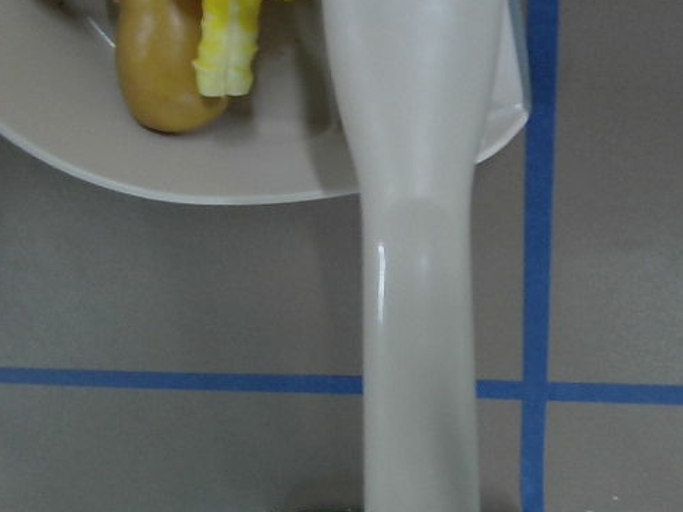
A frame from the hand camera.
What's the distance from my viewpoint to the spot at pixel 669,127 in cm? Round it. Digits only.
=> 21
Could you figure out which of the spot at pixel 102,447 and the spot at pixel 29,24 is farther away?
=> spot at pixel 102,447
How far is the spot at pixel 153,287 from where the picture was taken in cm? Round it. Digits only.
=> 28
